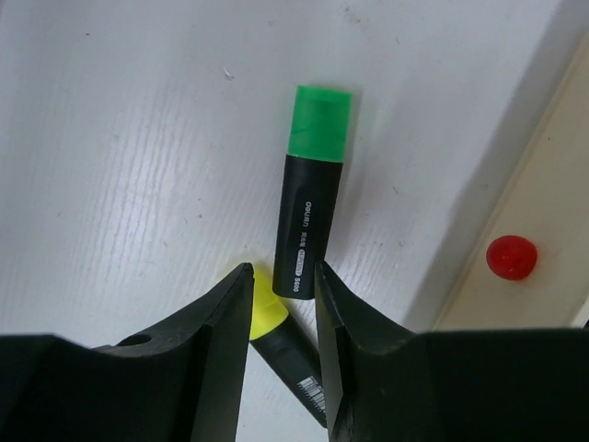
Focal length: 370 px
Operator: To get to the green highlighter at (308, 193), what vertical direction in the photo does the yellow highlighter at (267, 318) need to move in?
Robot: up
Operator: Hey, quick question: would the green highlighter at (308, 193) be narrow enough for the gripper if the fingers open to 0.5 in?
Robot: no
